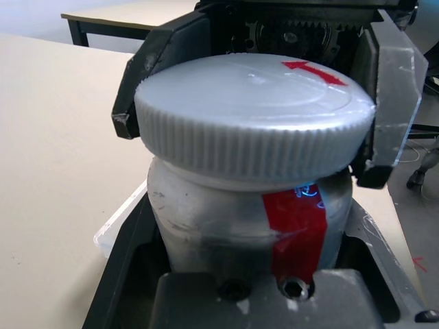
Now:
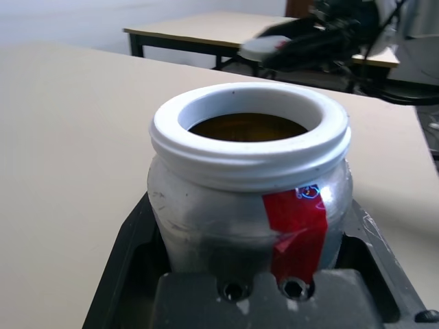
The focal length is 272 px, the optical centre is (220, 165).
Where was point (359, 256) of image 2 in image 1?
on the gripper
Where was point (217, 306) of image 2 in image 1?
on the gripper
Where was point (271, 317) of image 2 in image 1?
on the gripper
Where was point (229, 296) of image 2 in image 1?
on the gripper
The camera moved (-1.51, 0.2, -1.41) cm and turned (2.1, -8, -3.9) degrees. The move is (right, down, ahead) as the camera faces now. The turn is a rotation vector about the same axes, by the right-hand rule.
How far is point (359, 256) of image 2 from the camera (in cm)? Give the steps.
Match in image 1: it moves with the camera, so can't triangulate
Depth ~ 7.7 cm
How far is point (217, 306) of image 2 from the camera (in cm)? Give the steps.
Match in image 1: it moves with the camera, so can't triangulate
Depth ~ 5.6 cm
